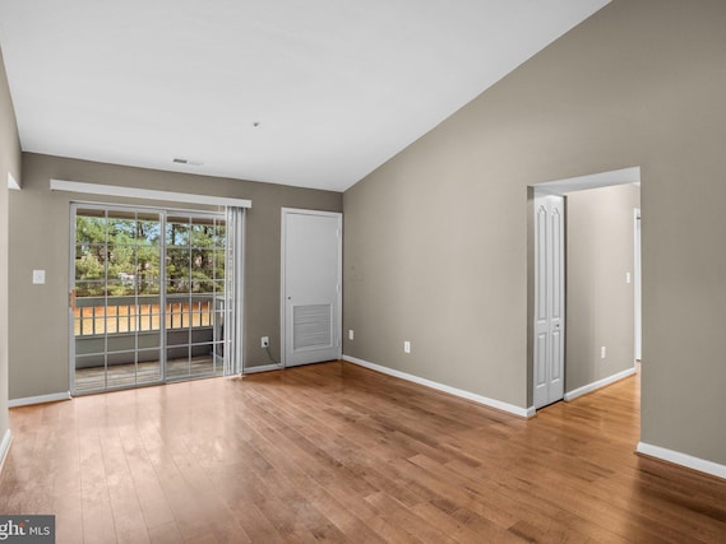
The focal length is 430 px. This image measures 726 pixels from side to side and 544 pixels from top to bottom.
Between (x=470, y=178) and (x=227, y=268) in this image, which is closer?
(x=470, y=178)

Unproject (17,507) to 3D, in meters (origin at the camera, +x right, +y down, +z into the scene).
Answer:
(-1.88, 1.29, 2.39)

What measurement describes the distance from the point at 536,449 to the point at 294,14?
11.2ft

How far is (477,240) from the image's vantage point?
4.14 meters

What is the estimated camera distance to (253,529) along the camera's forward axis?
2167mm

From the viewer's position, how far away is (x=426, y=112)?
14.0ft

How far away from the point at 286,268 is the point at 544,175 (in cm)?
334

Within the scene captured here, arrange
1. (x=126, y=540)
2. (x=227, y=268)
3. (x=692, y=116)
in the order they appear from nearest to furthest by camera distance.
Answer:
(x=126, y=540), (x=692, y=116), (x=227, y=268)

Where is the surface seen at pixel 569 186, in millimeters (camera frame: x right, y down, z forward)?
(1795, -741, 3660)

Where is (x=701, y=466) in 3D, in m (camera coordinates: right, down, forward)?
(2.19, 1.26, 2.70)

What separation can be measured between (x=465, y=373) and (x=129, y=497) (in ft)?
9.74

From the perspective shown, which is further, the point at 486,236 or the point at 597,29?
the point at 486,236

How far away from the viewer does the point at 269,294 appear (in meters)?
5.51

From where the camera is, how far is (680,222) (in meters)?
2.82

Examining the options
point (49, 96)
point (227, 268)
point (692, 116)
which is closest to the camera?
point (692, 116)

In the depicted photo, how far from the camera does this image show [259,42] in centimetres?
298

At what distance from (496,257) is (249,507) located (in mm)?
2850

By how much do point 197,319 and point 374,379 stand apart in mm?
2222

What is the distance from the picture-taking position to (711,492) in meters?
2.47

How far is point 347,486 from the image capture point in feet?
8.47

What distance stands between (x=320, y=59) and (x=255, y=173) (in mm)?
2223

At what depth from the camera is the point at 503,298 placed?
12.8ft
